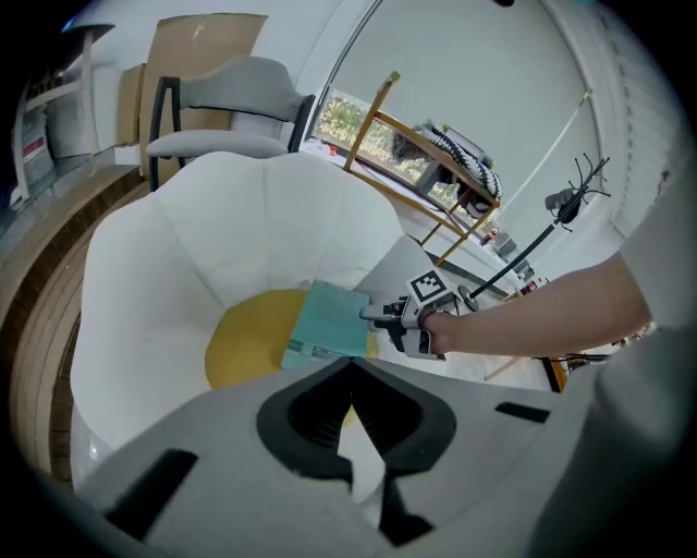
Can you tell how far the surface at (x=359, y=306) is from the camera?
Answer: About 43 centimetres.
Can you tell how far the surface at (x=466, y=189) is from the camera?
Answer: About 75 centimetres.
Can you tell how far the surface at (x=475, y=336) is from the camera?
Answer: About 22 centimetres.
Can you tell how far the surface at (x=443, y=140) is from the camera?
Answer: About 43 centimetres.
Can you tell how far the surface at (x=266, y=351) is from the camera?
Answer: About 29 centimetres.
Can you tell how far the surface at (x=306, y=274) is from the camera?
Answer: About 45 centimetres.
